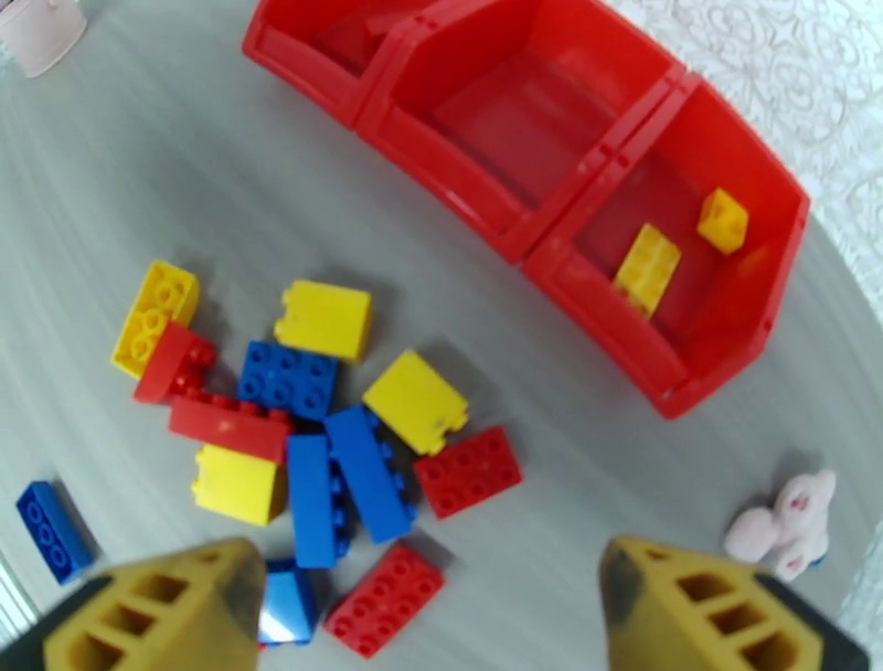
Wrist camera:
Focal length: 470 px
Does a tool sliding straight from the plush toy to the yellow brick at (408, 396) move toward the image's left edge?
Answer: Yes.
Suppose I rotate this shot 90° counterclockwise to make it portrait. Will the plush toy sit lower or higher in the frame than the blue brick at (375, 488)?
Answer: Higher.
